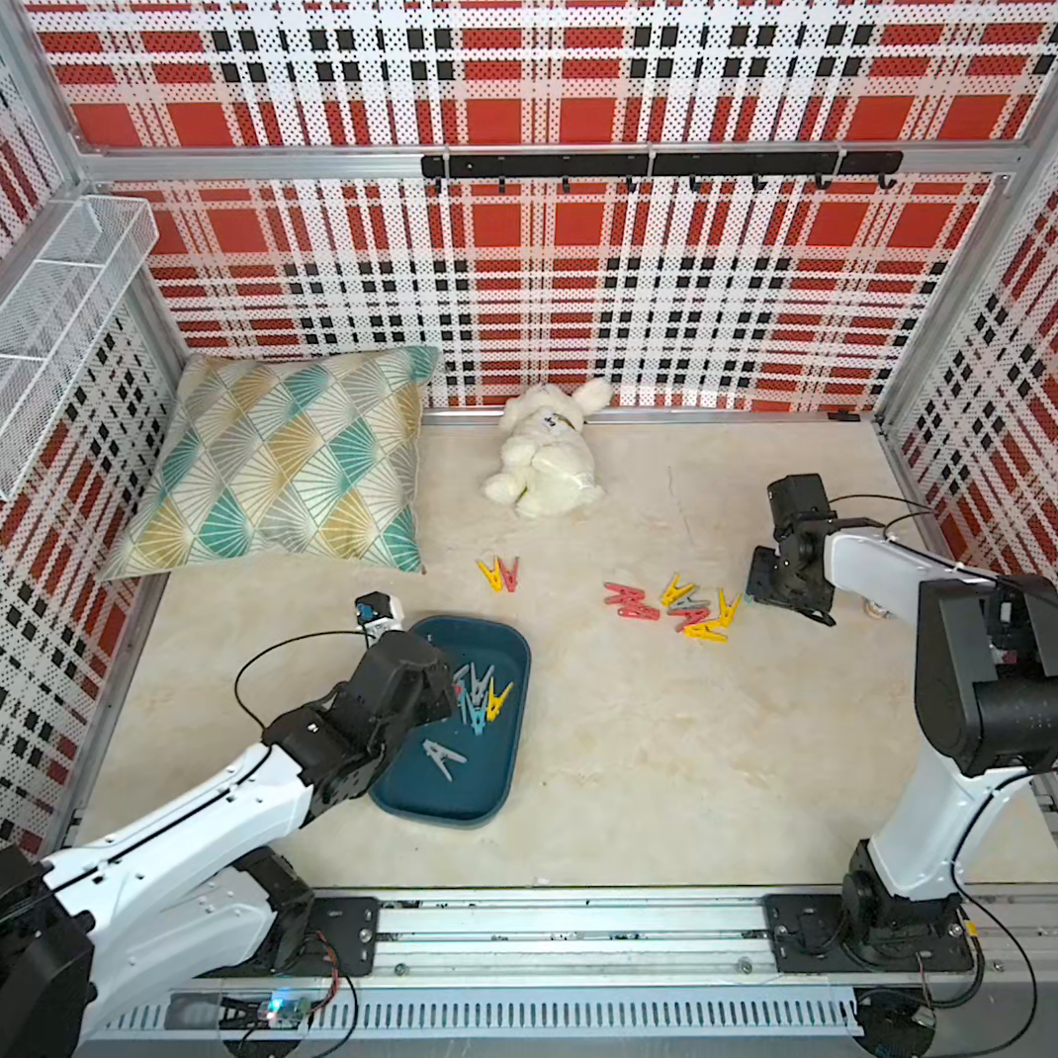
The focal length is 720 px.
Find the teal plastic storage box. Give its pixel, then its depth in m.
(468, 772), 0.861 m
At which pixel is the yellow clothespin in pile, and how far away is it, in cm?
(697, 629), 97.1 cm
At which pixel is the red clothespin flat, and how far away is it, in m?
(631, 599), 1.005 m
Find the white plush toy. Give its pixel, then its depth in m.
(546, 470), 1.046 m
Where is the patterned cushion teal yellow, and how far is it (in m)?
(297, 455), 0.958 m
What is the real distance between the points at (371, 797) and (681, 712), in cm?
38.7
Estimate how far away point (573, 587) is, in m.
1.015
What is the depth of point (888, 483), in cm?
115.1
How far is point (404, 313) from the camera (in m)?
1.150
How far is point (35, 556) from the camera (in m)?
0.853
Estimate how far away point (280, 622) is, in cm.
99.5
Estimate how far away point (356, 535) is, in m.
0.936
